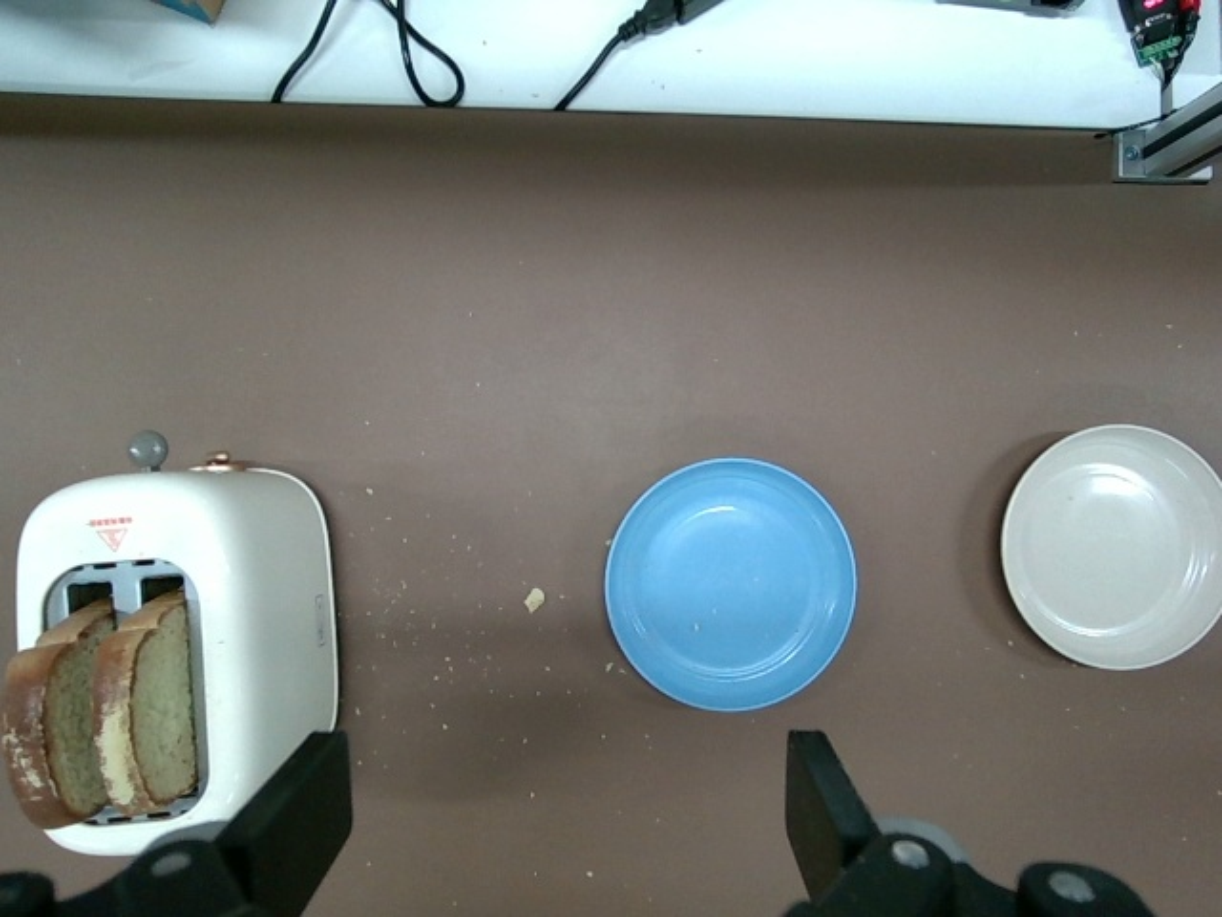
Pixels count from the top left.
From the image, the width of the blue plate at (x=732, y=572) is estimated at 19.8 cm.
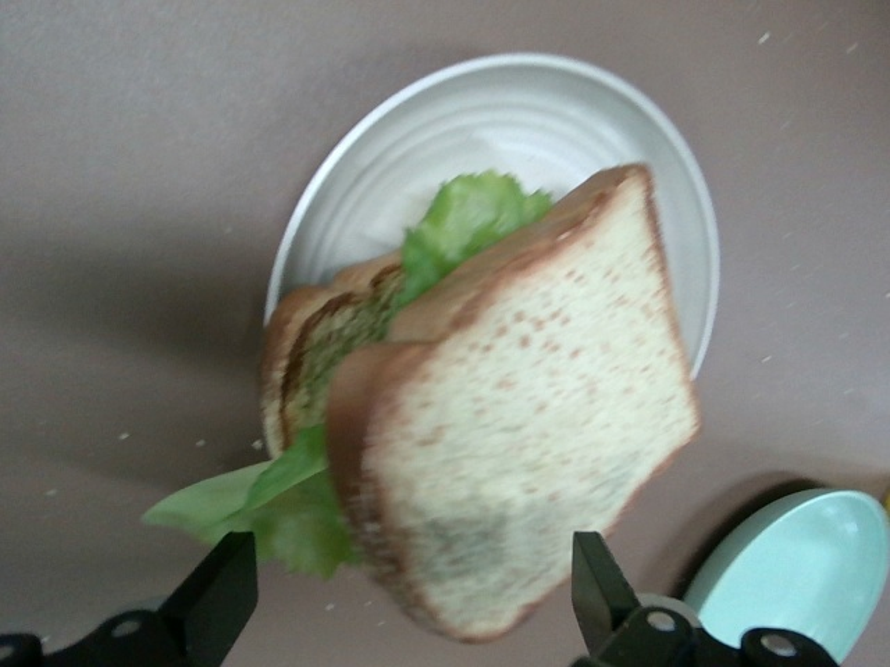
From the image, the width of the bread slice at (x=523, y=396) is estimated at 11.6 cm.
